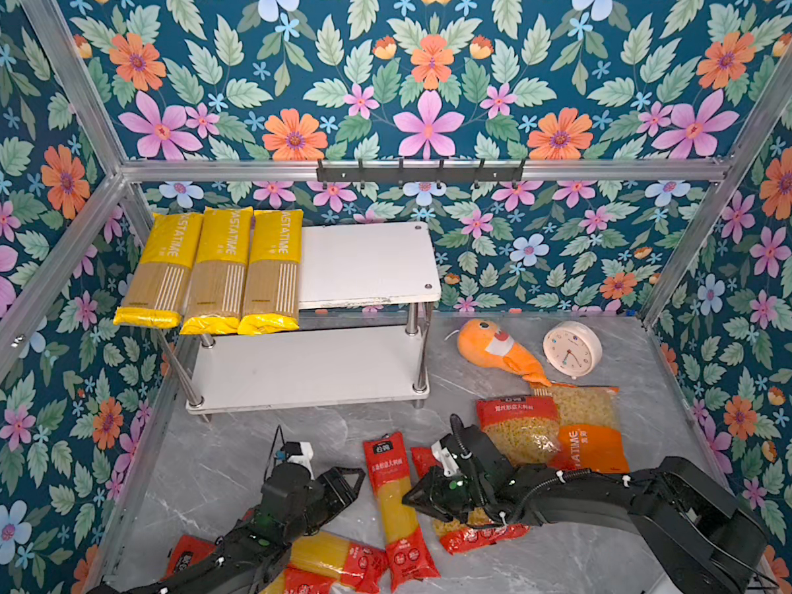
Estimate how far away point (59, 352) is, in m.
0.823
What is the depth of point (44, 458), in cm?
79.8
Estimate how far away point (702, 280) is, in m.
1.069
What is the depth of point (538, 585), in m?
0.830
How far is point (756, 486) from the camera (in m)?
0.922
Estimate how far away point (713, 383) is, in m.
1.040
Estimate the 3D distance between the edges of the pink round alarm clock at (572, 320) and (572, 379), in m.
0.140
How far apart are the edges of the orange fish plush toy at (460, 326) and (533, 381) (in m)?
0.199
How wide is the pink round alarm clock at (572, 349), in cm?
13.1
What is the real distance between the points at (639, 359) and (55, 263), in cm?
119.2
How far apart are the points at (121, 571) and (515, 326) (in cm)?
98.5
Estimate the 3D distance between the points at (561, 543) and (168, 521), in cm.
73.0
